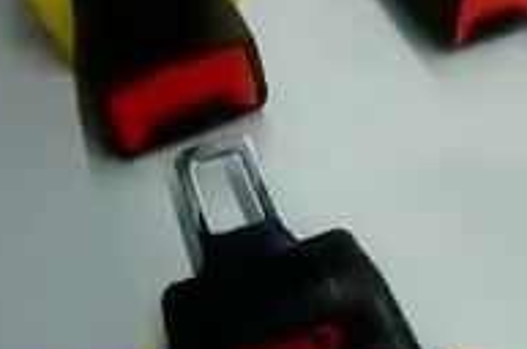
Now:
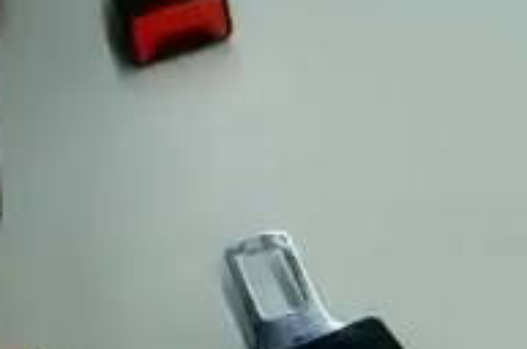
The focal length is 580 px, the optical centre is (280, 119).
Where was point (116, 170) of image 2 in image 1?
[482, 193]
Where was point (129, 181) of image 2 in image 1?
[506, 208]
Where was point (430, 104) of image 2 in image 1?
out of view
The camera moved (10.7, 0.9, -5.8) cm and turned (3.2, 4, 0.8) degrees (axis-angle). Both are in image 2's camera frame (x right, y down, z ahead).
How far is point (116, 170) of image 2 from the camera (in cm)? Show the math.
Same point in image 1: (482, 193)
Lens distortion: too large to triangulate
Depth by eye: about 21.2 cm
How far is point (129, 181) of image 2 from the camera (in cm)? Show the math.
Same point in image 1: (506, 208)
Lens distortion: too large to triangulate
Depth by eye: about 20.9 cm
